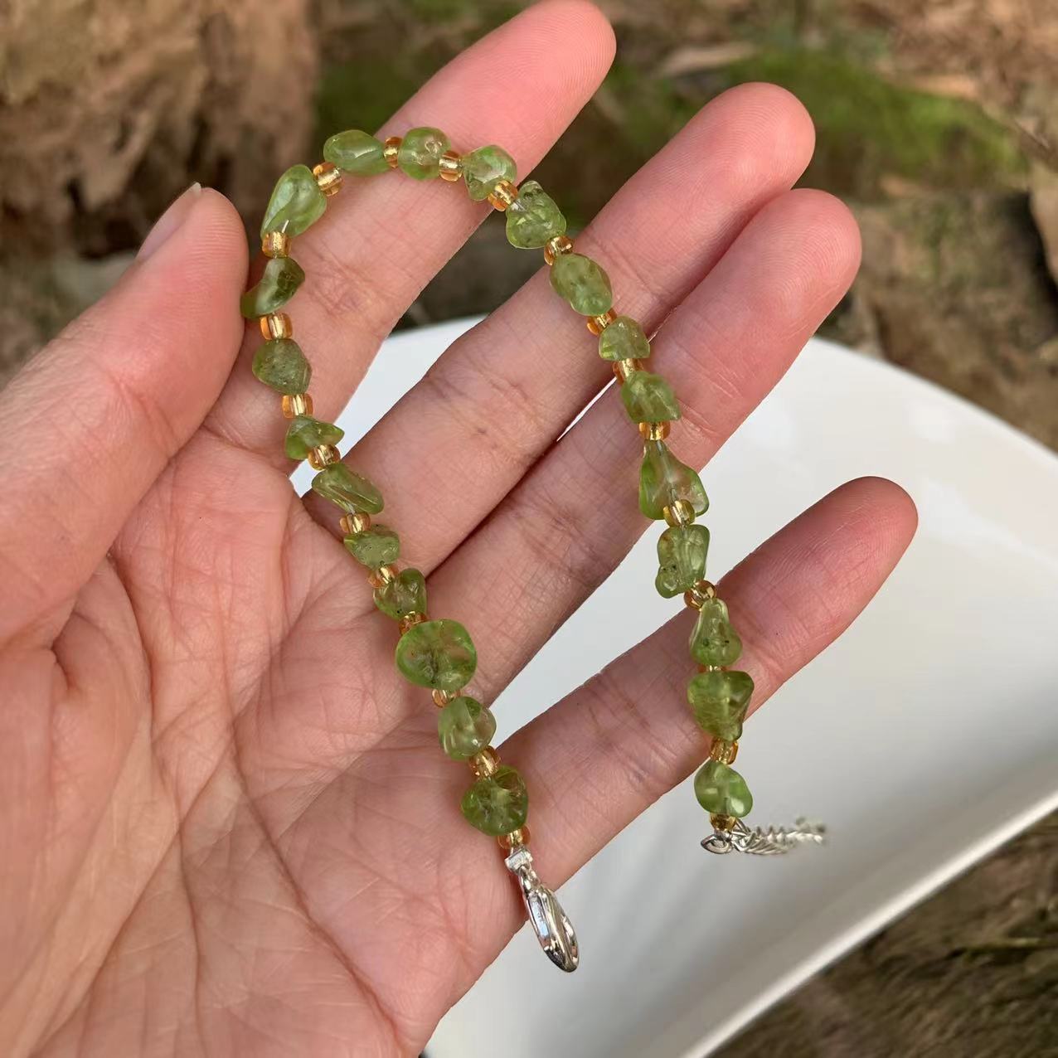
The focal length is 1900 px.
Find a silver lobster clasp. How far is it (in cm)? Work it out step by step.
Location: (544, 912)
Edge pixels: (513, 848), (572, 970)
Apparent span = √((572 − 513)² + (970 − 848)²) = 136 px
Actual span ≈ 1.5 cm
Distance = focal length × actual span / apparent span = 1900 × 1.5 / 136 = 21.0 cm
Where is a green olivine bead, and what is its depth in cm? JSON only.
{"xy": [437, 655], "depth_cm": 21.7}
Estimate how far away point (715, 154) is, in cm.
22.1
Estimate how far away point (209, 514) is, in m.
0.22
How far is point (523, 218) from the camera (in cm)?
23.2
